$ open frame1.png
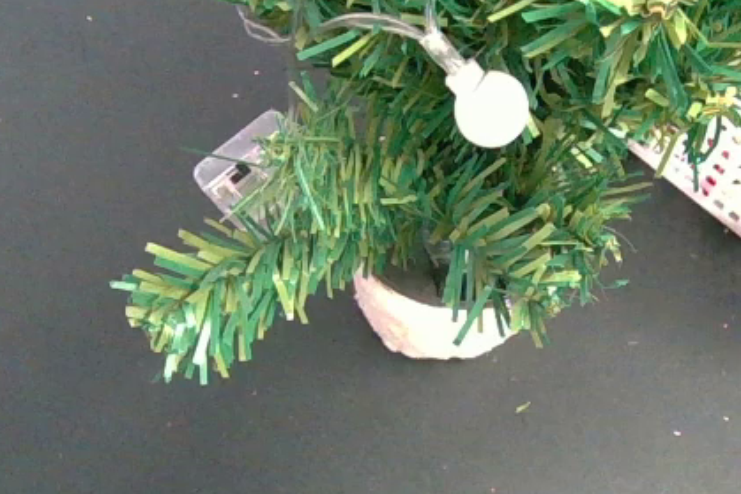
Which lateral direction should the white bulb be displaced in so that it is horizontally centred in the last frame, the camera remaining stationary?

Left.

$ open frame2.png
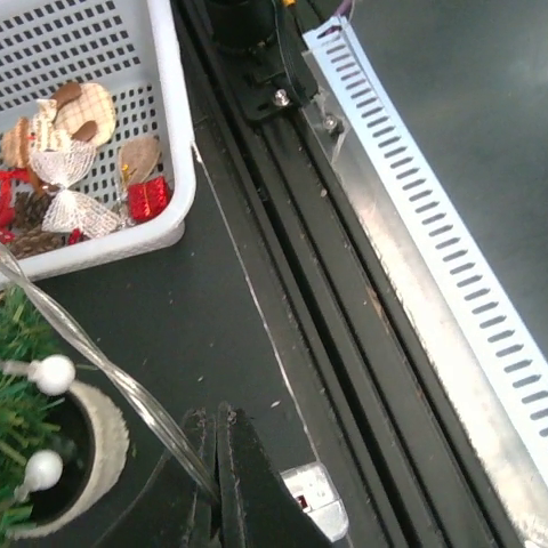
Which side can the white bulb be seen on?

Left.

